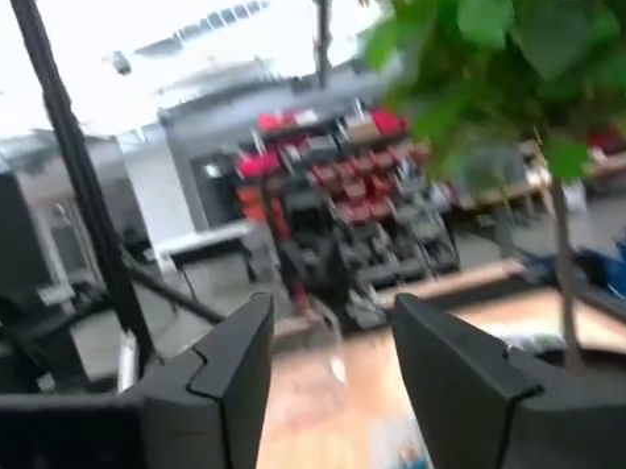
Which is more close to camera, point (185, 158) or point (139, 290)?
=> point (139, 290)
Work out which of point (179, 365) and point (222, 150) is closer to the camera.
=> point (179, 365)
What depth would a depth sensor at the camera report for point (477, 318) in mm?
=> around 784 mm
What's the camera's distance to point (401, 330) in mm?
=> around 99 mm
what depth is point (411, 55) at
I need it in mm.
=> around 235 mm
